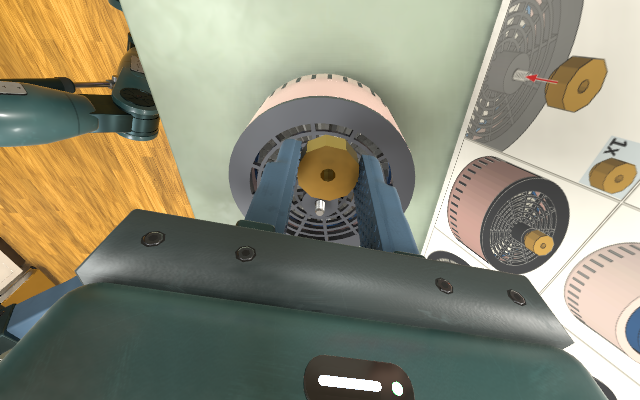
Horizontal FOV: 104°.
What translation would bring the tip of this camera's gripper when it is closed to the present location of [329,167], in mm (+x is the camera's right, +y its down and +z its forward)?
(0, 5, -13)

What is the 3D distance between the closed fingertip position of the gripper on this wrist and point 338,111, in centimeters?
5.9

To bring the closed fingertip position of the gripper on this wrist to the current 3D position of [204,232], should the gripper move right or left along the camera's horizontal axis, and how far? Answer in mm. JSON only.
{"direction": "left", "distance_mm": 33}

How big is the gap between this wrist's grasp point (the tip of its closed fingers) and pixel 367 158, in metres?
0.023

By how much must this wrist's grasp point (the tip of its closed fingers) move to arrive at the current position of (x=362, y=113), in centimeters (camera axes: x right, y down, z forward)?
(2.7, -4.2, 3.9)

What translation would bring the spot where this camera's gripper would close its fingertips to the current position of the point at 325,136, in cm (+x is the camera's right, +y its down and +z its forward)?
(-0.2, -1.3, -1.1)

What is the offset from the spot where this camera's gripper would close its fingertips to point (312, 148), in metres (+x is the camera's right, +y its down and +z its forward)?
(-0.009, -0.005, -0.017)

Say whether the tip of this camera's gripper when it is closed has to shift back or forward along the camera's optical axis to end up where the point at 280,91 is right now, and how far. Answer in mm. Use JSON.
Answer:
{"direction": "forward", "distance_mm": 80}

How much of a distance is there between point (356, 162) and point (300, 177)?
3.2 cm

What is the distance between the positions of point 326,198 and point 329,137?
0.117 ft

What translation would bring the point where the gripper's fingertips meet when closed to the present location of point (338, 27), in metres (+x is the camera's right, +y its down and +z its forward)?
(0.012, -0.134, 0.079)

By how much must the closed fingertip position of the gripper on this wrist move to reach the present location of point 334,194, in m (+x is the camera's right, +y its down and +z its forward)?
(0.004, 0.019, -0.002)

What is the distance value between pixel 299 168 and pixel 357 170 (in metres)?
0.032

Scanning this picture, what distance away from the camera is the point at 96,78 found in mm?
1028

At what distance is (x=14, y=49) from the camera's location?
97.4cm

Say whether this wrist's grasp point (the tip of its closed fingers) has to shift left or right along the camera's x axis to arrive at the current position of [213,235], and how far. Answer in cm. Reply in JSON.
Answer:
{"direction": "left", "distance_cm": 3.1}

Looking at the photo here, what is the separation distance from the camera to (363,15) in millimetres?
223

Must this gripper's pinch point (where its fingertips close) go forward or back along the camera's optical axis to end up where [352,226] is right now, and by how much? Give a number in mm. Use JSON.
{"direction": "forward", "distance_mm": 111}

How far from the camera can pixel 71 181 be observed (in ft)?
4.449

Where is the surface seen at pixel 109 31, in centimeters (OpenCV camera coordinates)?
(-76.9, -61.6, 92.6)
